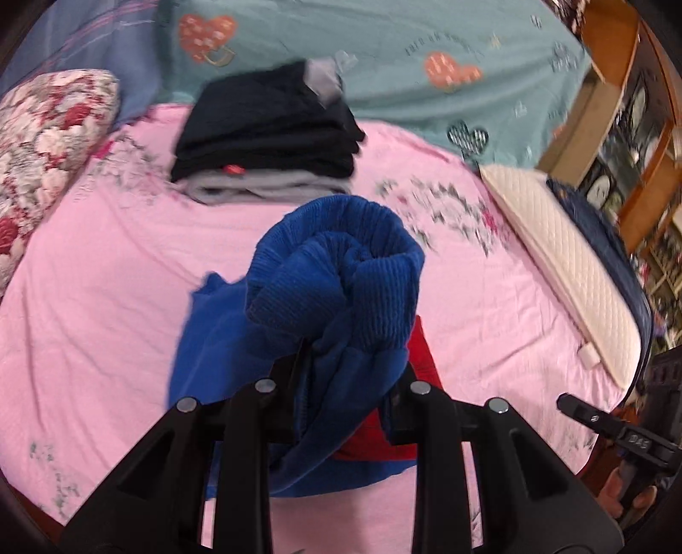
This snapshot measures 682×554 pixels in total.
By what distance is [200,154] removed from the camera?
27.5cm

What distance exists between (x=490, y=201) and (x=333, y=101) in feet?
1.704

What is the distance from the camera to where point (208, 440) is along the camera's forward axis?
0.063 m

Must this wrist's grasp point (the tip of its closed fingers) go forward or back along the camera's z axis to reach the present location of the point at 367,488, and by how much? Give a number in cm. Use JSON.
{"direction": "forward", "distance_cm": 3.4}

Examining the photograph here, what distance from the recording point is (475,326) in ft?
1.077

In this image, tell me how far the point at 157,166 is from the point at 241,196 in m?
0.196

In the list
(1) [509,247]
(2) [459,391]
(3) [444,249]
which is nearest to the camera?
(2) [459,391]

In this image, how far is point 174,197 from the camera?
325mm

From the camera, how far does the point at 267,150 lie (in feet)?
0.984

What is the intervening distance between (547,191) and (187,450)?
80.6 centimetres

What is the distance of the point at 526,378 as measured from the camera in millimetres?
284

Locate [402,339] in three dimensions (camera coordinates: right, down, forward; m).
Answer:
(0.023, 0.025, 0.093)

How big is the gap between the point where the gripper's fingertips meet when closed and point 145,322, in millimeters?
221

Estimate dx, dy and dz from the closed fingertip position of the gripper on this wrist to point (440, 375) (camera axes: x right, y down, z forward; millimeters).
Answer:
(113, 82, 134)

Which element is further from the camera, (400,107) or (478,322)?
(400,107)

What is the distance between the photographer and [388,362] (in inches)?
3.55

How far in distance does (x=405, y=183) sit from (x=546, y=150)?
26.71 inches

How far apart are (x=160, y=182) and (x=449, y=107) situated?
694 mm

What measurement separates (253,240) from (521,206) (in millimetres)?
607

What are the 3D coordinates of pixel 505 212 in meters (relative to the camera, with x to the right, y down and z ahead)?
(0.422, -0.152, 0.568)

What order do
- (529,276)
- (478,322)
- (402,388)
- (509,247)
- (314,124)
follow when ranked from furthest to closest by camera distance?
(509,247) > (529,276) > (478,322) > (314,124) > (402,388)

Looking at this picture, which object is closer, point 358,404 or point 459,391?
point 358,404

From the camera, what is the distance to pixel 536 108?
0.535 metres

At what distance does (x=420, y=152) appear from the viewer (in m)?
0.592

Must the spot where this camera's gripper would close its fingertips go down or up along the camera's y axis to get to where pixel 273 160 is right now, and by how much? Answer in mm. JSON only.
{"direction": "up", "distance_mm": 180}

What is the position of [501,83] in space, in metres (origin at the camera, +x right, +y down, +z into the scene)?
(0.449, -0.525, 0.486)

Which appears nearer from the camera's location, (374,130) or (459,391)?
(459,391)
